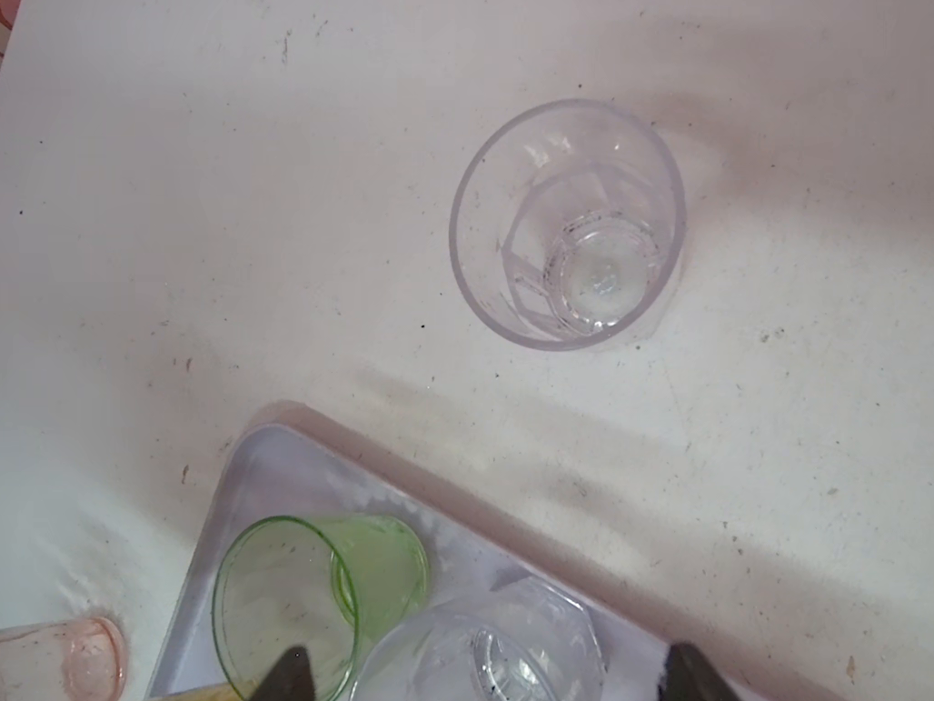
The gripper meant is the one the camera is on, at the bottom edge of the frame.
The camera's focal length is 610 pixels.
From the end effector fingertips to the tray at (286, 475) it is twenty-eight centimetres.
